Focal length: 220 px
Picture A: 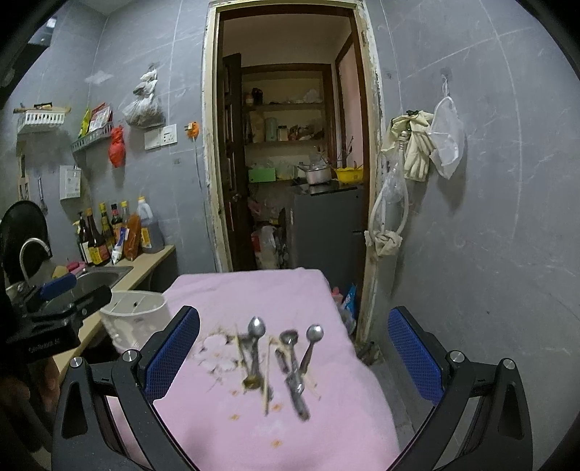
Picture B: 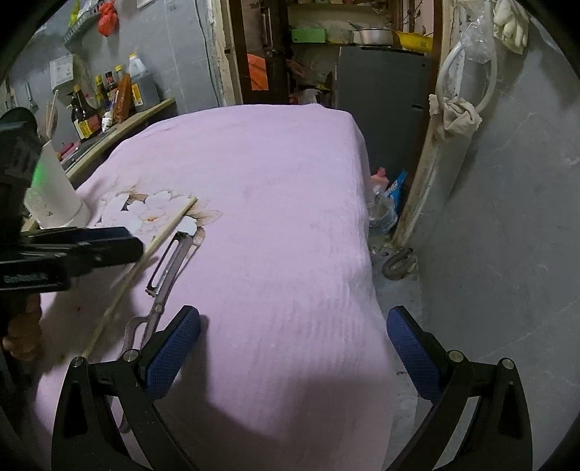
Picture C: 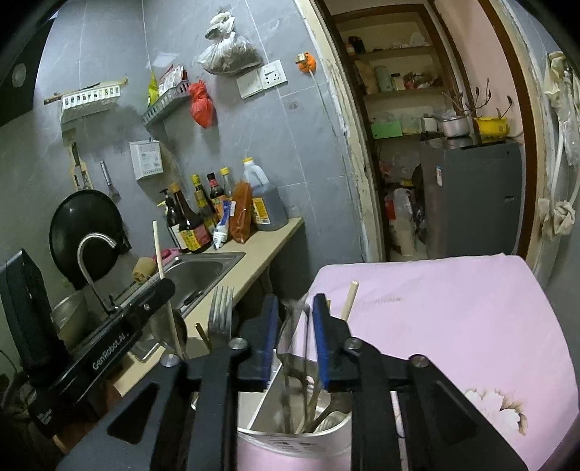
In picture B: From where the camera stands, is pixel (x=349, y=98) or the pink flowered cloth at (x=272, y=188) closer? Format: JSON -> {"estimate": "pink flowered cloth at (x=272, y=188)"}
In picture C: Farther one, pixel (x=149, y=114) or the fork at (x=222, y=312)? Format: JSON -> {"estimate": "pixel (x=149, y=114)"}
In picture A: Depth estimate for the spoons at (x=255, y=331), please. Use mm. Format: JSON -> {"estimate_mm": 436}
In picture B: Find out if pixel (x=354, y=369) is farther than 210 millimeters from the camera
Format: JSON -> {"estimate": false}
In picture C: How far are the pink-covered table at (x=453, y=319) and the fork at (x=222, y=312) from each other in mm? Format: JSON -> {"estimate_mm": 312}
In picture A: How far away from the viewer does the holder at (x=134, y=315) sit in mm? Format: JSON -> {"estimate_mm": 301}
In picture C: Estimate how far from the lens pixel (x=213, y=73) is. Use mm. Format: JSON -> {"estimate_mm": 540}
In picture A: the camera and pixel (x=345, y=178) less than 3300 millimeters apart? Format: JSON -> {"estimate": true}
